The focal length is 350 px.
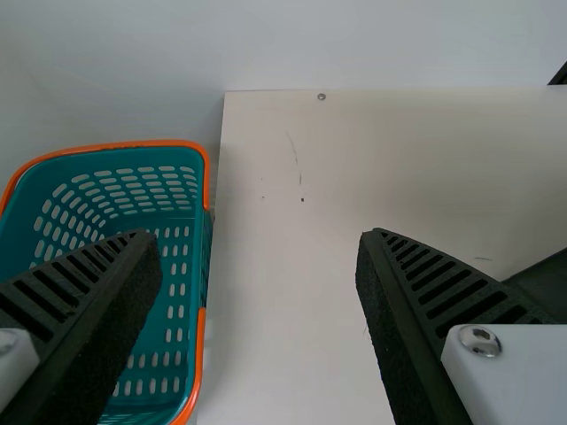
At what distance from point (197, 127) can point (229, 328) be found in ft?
1.313

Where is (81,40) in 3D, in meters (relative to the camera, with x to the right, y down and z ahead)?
(-0.296, -0.244, 0.500)

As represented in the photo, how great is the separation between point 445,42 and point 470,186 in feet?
0.722

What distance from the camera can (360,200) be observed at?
1.603 feet

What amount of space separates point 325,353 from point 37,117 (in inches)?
23.51

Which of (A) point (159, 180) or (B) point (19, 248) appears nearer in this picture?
(B) point (19, 248)

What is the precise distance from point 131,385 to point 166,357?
0.052 m

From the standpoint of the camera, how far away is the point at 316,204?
486 millimetres

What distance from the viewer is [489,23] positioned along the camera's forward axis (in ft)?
1.610

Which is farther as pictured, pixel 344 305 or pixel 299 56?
pixel 299 56

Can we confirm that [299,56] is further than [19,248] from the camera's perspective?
Yes

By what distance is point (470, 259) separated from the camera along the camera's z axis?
0.447 metres

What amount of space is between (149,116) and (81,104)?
11.5 centimetres

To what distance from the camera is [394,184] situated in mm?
499

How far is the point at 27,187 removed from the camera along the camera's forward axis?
440 millimetres

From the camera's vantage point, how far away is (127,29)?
0.487m

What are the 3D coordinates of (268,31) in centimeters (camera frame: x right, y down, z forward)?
(-2.1, -25.2, 49.4)

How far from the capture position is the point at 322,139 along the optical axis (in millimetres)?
537

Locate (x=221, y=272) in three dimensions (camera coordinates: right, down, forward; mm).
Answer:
(-80, 84, 445)

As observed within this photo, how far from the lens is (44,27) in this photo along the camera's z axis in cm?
48.4

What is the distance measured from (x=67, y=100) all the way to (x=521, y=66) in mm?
768
